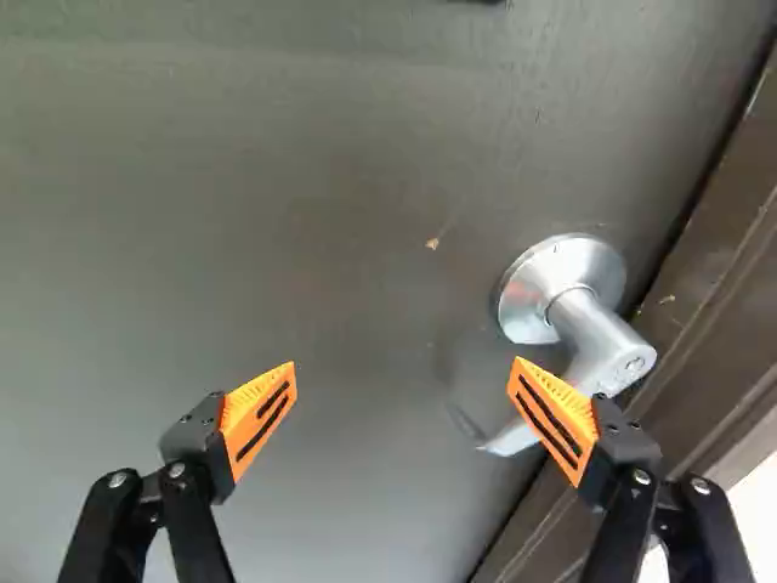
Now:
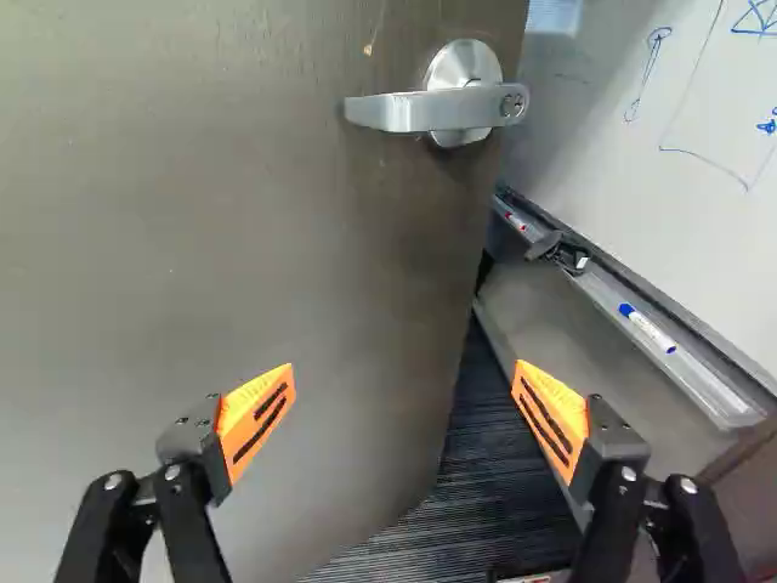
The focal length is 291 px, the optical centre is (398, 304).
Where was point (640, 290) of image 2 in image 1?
hidden
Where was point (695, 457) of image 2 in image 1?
hidden
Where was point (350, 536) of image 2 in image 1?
hidden
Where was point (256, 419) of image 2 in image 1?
on the gripper
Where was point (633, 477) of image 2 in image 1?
on the gripper
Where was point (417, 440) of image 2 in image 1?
hidden
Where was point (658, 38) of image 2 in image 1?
hidden
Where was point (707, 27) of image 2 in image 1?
hidden
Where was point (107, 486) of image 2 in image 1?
on the gripper
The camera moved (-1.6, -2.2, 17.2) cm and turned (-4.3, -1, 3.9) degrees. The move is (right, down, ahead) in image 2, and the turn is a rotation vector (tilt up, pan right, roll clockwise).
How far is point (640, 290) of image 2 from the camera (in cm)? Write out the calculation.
In image 1: hidden, so can't triangulate
Estimated depth ≈ 55.6 cm
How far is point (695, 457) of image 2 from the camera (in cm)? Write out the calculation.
In image 1: hidden, so can't triangulate
Estimated depth ≈ 56.3 cm
